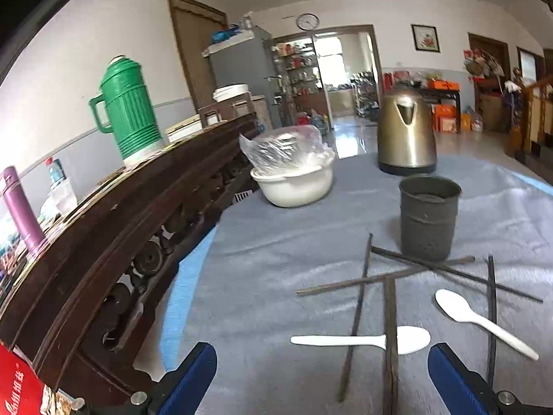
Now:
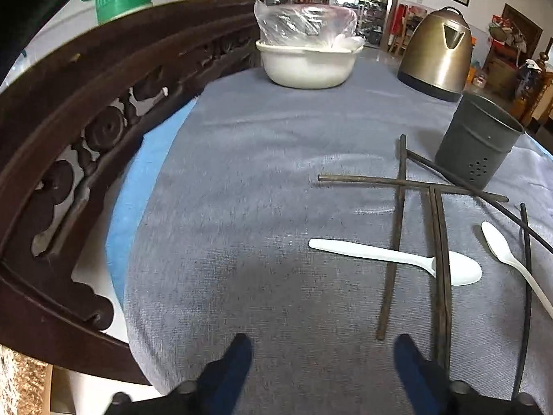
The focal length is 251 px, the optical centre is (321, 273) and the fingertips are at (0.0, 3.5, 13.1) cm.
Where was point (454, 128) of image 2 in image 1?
[403, 216]
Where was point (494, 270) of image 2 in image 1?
[452, 330]
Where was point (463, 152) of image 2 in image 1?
[412, 235]
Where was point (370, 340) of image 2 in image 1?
[333, 402]
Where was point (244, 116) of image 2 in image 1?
[251, 242]
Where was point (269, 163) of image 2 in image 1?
[269, 283]
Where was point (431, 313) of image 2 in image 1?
[382, 377]
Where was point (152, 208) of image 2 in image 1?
[190, 321]
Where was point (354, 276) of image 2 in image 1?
[323, 358]
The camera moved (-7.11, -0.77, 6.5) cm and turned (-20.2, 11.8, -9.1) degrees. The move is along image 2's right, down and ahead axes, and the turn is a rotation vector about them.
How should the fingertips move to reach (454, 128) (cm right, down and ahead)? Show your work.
Match in image 1: (403, 216)
Lens distortion: too large to triangulate
Depth by eye ≈ 17.5 cm
Right of the camera ≈ 12.0 cm
Down from the camera ≈ -13.1 cm
Offset = (right, down, depth) − fingertips = (12.0, -13.1, 17.5) − (0.0, 3.5, 13.1) = (12.0, -16.6, 4.4) cm
Between the fingers? no
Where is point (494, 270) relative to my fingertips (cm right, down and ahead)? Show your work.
Match in image 1: (452, 330)
Lens distortion: too large to triangulate
Depth by eye ≈ 17.4 cm
Right of the camera ≈ 14.5 cm
Down from the camera ≈ -0.2 cm
Offset = (right, down, depth) − fingertips = (14.5, -0.2, 17.4) − (0.0, 3.5, 13.1) = (14.5, -3.7, 4.3) cm
Between the fingers? no
